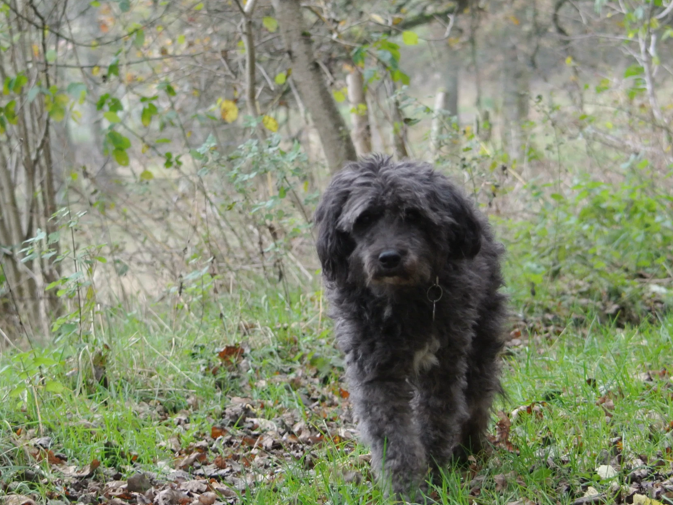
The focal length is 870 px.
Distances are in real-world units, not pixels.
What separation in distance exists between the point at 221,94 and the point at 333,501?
6708mm

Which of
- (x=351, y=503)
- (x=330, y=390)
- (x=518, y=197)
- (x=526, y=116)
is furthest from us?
(x=526, y=116)

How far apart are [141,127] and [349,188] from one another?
8.17 meters

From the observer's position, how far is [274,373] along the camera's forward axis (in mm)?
5740

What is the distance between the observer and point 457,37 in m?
12.0

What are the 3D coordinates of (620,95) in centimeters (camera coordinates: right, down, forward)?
(338, -187, 1025)

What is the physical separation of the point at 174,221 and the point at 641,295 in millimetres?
4034

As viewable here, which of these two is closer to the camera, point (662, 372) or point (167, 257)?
point (662, 372)

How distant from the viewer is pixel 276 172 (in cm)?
654

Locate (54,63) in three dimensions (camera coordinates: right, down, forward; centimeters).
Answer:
(-256, -171, 792)

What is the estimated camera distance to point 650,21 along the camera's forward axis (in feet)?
28.0

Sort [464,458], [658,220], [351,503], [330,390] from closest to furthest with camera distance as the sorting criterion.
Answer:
1. [351,503]
2. [464,458]
3. [330,390]
4. [658,220]

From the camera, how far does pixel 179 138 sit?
9.86m

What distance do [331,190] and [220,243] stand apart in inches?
128

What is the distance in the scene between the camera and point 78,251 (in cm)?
541

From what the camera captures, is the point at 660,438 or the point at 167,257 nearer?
the point at 660,438

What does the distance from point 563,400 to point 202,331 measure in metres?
2.64

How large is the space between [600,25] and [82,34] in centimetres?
925

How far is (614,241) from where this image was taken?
7540 millimetres

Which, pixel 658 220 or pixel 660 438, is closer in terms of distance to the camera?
pixel 660 438

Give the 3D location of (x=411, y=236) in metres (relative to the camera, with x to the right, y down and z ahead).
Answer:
(0.34, -0.07, 3.96)

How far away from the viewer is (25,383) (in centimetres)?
462

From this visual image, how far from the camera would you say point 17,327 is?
6.79m
